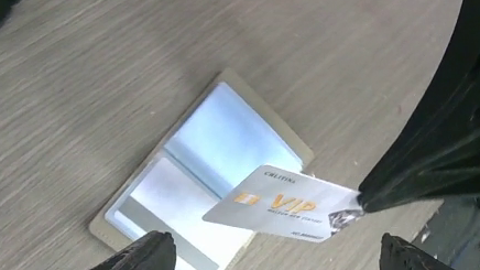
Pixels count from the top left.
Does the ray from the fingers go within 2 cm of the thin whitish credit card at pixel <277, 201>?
no
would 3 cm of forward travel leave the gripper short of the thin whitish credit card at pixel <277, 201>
yes
